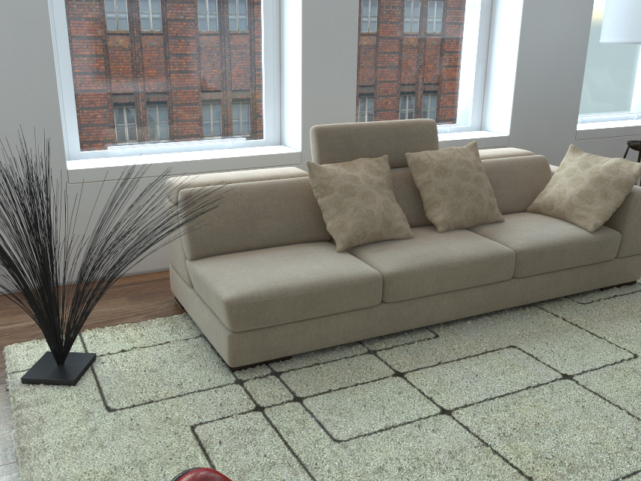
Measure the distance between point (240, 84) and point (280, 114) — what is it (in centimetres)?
35

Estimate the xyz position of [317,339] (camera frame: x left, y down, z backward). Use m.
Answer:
(0.01, 0.45, -2.99)

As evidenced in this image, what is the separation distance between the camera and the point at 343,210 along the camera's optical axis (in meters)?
3.33

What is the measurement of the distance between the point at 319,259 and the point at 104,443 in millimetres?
1286

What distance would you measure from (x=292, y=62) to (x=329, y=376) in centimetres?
225

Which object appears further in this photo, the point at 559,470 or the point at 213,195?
the point at 213,195

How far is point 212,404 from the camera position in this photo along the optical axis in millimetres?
2611

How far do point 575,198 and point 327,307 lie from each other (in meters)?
1.72

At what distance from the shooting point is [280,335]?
2.89m

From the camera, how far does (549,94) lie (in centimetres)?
515

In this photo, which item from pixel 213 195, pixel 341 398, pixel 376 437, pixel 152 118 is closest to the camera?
pixel 376 437

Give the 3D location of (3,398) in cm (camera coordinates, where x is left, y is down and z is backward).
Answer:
(129, 64, -267)

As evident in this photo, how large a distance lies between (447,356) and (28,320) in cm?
212

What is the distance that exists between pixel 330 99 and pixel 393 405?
2.32 meters

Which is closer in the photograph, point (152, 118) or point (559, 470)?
point (559, 470)

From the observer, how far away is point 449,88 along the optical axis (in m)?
5.12

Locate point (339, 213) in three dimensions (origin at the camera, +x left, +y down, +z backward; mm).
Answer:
(-97, -134, -3328)

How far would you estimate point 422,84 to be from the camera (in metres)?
5.00

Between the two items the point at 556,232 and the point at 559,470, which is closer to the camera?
the point at 559,470

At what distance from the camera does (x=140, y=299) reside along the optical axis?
12.0 ft

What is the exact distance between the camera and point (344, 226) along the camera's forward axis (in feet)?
10.8

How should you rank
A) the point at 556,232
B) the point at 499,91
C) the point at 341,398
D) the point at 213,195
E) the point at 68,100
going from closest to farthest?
the point at 341,398
the point at 213,195
the point at 556,232
the point at 68,100
the point at 499,91

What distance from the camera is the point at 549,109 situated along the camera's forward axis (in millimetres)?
5188
